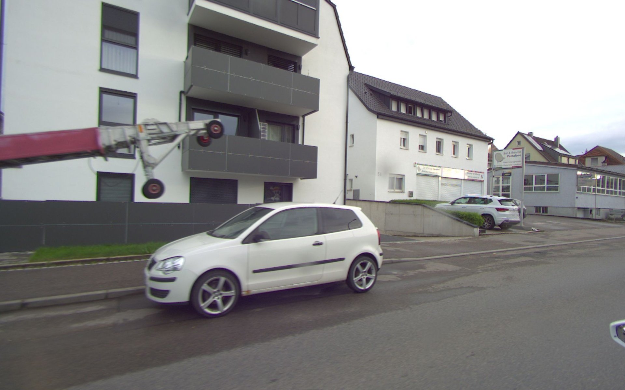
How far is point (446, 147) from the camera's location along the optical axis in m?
27.8

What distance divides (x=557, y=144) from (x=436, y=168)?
4629cm

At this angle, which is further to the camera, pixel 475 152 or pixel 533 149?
pixel 533 149

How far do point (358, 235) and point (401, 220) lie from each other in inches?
476

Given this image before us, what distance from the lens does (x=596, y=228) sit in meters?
17.3

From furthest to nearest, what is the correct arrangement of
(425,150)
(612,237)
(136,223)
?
(425,150)
(612,237)
(136,223)

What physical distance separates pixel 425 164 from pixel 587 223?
11.0 meters

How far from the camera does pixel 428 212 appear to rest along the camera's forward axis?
1546 cm

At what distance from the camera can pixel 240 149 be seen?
39.3 feet

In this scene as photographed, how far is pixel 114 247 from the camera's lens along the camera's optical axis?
751 centimetres

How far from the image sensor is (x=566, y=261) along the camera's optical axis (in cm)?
819

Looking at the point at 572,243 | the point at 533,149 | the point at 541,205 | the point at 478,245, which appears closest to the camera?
the point at 478,245

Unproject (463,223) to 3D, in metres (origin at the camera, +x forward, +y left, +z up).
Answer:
(13.85, -6.42, -1.07)

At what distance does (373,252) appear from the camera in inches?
218

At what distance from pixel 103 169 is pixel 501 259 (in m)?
12.7

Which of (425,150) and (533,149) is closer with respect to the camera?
(425,150)

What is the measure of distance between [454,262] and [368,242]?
3609mm

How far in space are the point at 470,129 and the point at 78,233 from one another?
31.2 meters

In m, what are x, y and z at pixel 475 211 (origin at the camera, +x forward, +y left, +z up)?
(14.09, -7.07, -0.59)

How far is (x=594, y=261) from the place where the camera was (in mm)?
8246

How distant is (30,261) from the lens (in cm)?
632

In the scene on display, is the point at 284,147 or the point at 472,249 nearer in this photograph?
the point at 472,249

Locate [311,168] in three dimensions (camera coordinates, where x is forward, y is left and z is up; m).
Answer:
(13.58, 0.16, 1.17)
